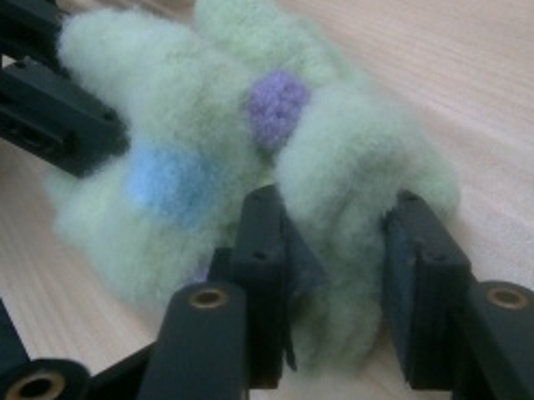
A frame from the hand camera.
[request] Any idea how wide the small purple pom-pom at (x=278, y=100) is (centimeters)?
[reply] ~1.1 centimeters
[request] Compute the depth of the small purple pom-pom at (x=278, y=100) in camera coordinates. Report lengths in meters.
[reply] ~0.098 meters
